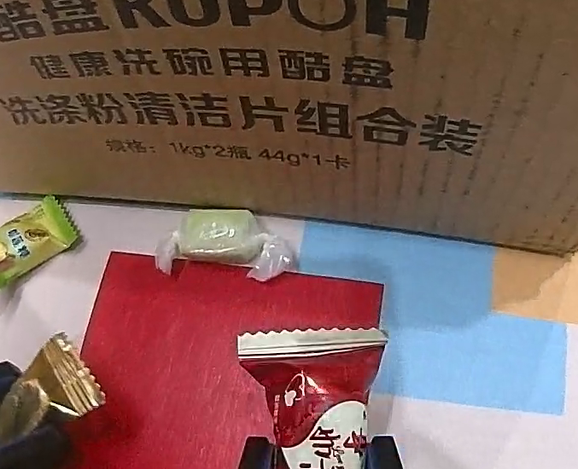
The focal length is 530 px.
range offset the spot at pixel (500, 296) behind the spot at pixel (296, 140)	23 mm
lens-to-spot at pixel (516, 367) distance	147 mm
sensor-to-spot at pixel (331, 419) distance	106 mm
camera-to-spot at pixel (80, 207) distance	194 mm
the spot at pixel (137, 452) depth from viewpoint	148 mm
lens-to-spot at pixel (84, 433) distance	151 mm
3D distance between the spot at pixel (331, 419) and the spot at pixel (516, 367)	73 mm
